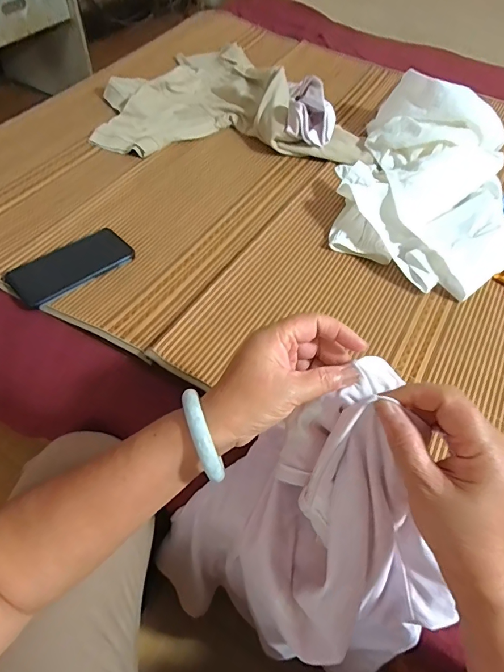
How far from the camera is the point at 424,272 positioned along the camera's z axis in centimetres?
58.2

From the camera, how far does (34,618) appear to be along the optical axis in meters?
0.345

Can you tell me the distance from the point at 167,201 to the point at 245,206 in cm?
12.8

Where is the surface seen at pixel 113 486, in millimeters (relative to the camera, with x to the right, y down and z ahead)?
(-103, 112, 306)

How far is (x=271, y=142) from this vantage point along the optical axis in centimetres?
73.8

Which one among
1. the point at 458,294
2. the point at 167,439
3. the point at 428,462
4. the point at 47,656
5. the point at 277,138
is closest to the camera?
the point at 428,462

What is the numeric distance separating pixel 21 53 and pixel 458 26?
1.428 metres

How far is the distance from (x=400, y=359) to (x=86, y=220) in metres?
0.503

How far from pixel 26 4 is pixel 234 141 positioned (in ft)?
2.941

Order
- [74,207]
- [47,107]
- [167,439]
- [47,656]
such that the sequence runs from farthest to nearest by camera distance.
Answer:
[47,107]
[74,207]
[47,656]
[167,439]

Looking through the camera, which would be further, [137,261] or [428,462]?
[137,261]

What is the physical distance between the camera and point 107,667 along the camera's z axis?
38.8 centimetres

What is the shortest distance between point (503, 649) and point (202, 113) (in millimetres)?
859

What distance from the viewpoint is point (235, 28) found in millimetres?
1027

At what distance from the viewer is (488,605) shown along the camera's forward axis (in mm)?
244

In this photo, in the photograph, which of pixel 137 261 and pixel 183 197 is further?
pixel 183 197

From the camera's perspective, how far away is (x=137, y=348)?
0.490 m

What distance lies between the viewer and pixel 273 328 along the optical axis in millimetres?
321

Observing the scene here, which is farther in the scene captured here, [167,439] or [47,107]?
[47,107]

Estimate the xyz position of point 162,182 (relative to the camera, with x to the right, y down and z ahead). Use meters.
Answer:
(-0.153, -0.263, 0.701)

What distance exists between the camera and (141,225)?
0.634 metres

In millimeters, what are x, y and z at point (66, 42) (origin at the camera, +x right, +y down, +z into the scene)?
(-611, -965, 1345)

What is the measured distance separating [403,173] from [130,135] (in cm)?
48.9
